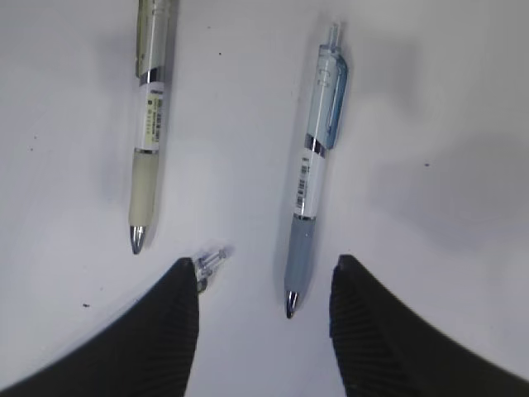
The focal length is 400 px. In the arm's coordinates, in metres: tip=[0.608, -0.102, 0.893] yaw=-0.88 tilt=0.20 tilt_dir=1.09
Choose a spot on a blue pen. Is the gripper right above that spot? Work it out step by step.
Blue pen: pixel (312, 169)
Spot straight below the gripper: (272, 189)
Gap right in the picture ≈ 0.020 m
Gap up in the picture ≈ 0.012 m
Picture right, in the arm's axes = (cos(yaw), sin(yaw)) = (cos(-0.88), sin(-0.88)) = (0.637, -0.771)
Picture up, in the arm's axes = (-sin(yaw), cos(yaw)) = (0.771, 0.637)
Move = gap right × picture right + gap up × picture up = 0.020 × (0.637, -0.771) + 0.012 × (0.771, 0.637) = (0.022, -0.008) m
Goal = tip + move = (0.608, -0.102) + (0.022, -0.008) = (0.630, -0.110) m
Distance to move = √(0.022² + (-0.008)²) = 0.023 m
Lined up (within 0.02 m)? 0.023 ≥ 0.02, so no
